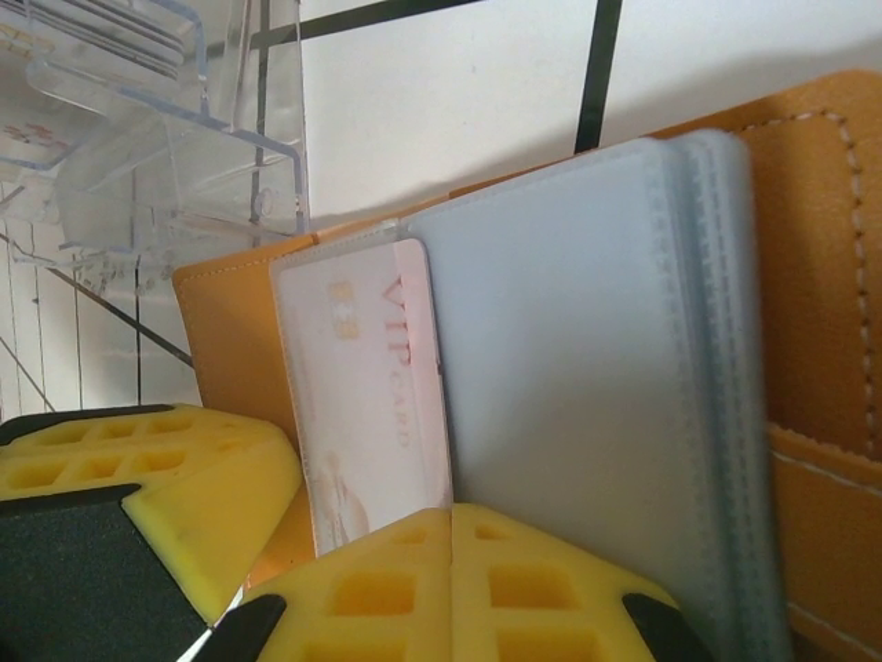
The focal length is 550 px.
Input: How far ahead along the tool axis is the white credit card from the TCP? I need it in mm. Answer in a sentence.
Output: The white credit card is 22 mm ahead.
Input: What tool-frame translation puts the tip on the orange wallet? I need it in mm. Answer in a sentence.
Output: Go 33 mm right, 66 mm up and 14 mm back.
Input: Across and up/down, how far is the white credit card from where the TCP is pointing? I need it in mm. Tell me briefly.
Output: Roughly 17 mm left and 31 mm up.
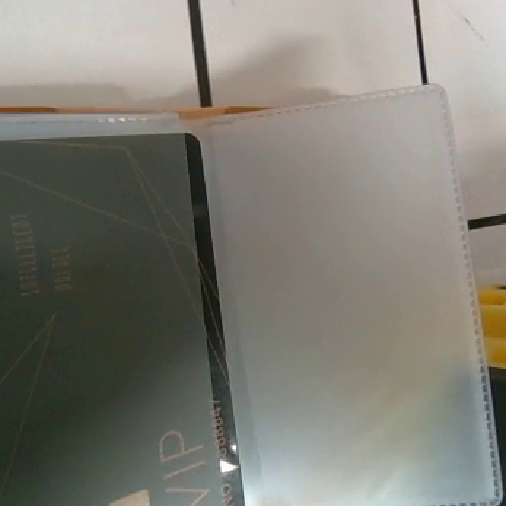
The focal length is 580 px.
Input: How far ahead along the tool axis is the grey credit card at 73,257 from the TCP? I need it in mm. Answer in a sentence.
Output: The grey credit card is 23 mm ahead.
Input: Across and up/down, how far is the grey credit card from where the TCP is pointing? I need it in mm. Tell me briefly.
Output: Roughly 30 mm left and 23 mm up.
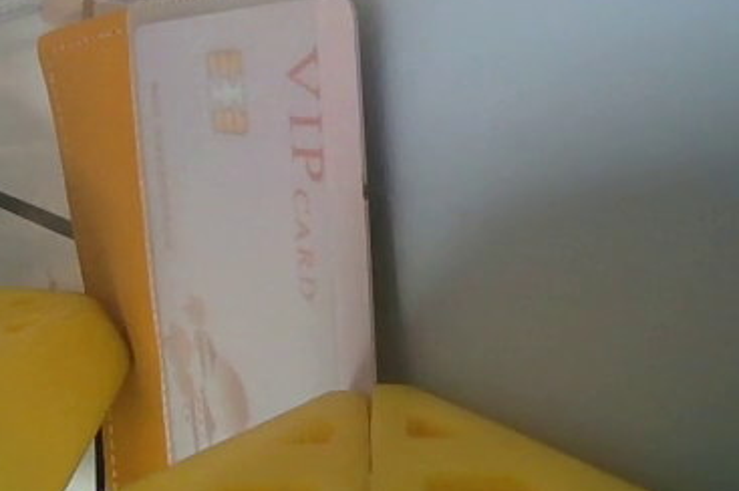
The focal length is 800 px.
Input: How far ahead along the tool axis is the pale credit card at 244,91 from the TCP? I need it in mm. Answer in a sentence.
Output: The pale credit card is 22 mm ahead.
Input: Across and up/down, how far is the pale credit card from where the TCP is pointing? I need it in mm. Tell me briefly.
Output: Roughly 16 mm left and 34 mm up.
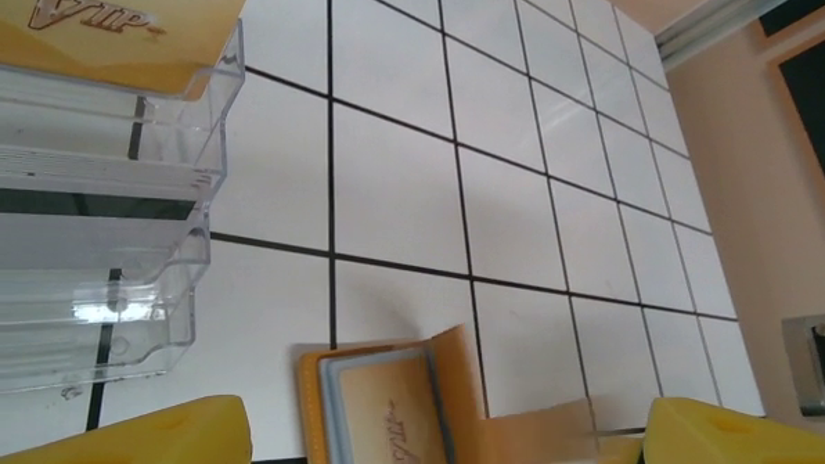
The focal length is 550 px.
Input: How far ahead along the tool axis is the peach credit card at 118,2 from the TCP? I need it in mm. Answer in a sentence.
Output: The peach credit card at 118,2 is 95 mm ahead.
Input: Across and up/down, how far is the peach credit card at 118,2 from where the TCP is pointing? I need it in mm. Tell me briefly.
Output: Roughly 92 mm left and 60 mm up.
